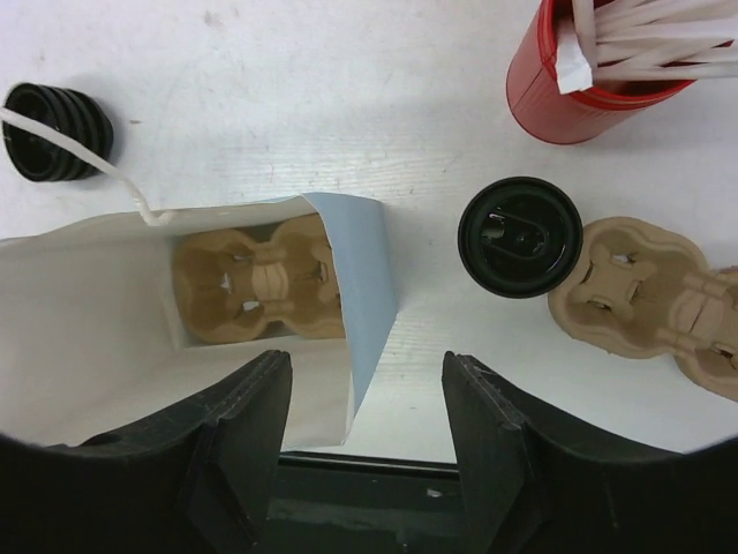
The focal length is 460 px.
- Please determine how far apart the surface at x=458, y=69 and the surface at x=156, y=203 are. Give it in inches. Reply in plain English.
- The vector from the surface at x=458, y=69 to the surface at x=156, y=203 has a length of 13.0 inches.
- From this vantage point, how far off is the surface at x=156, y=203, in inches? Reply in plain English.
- The surface at x=156, y=203 sits 18.6 inches from the camera.
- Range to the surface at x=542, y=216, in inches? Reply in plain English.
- The camera sees the surface at x=542, y=216 at a depth of 12.6 inches.
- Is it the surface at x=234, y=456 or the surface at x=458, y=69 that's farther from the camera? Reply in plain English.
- Between the surface at x=458, y=69 and the surface at x=234, y=456, the one that lies farther from the camera is the surface at x=458, y=69.
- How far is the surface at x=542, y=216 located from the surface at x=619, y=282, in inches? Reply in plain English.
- distance from the surface at x=542, y=216 to the surface at x=619, y=282 is roughly 5.3 inches
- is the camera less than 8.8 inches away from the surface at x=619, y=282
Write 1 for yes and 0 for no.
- 0
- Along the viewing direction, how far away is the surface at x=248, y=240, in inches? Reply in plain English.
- The camera is separated from the surface at x=248, y=240 by 15.8 inches.
